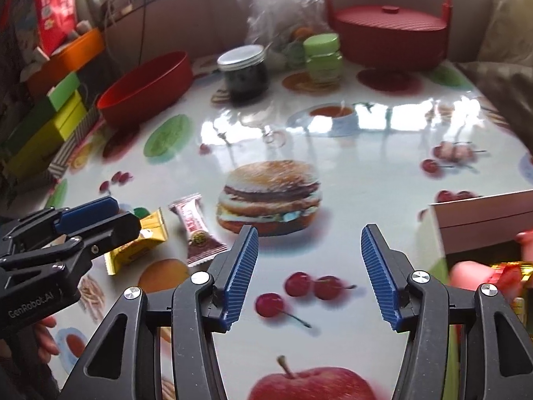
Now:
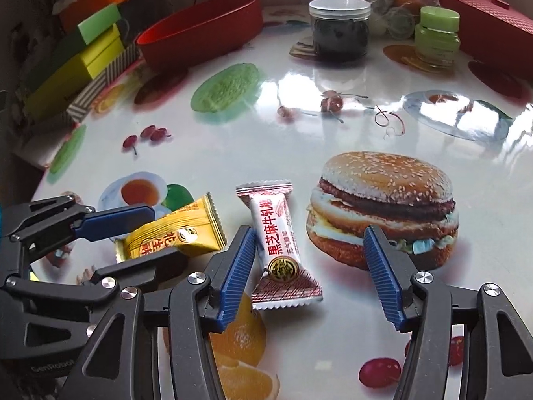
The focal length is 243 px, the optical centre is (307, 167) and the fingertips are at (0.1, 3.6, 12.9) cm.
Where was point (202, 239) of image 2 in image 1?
[155, 235]
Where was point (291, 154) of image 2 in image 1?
[209, 174]
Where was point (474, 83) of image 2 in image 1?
[357, 89]
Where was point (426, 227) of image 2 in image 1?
[294, 203]
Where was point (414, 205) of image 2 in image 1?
[286, 191]
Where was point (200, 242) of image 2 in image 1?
[154, 237]
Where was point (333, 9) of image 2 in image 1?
[233, 62]
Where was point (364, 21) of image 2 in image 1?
[260, 63]
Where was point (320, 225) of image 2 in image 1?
[224, 214]
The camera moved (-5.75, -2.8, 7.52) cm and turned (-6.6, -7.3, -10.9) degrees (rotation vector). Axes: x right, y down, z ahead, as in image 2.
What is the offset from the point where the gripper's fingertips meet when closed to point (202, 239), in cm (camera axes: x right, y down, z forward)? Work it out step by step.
Match in image 1: (155, 235)
Lens distortion: noticeable, but triangulation still works here
Without the rotation = (155, 235) rotated by (6.6, 7.3, 10.9) degrees = (191, 178)
Disparity in y = 178 - 239 = -61 px
Pixels from centre = 178 - 167 = 11 px
Depth = (focal length × move down - pixels from centre × move ahead) / disparity = (243 × (-2.8) - 11 × 7.52) / (-61) = (-680.4 - 82.72) / (-61) = -763.12 / (-61) = 12.5 cm
Right of the camera ≈ -6.0 cm
Down from the camera ≈ 4.1 cm
From the fingertips = (right, down, depth) - fingertips = (-6.0, 4.1, 12.5) - (0.1, 3.6, 12.9) = (-6.1, 0.5, -0.4) cm
Between the fingers? no
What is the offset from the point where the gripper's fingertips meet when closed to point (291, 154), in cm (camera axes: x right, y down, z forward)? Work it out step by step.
Match in image 1: (209, 174)
Lens distortion: too large to triangulate
Depth by eye ≈ 16.9 cm
Right of the camera = (x - centre x) × depth / focal length = (291 - 307) × 16.9 / 243 = -1.1 cm
Down from the camera = (y - centre y) × depth / focal length = (154 - 167) × 16.9 / 243 = -0.9 cm
From the fingertips = (right, down, depth) - fingertips = (-1.1, -0.9, 16.9) - (0.1, 3.6, 12.9) = (-1.2, -4.5, 4.0) cm
Between the fingers? no
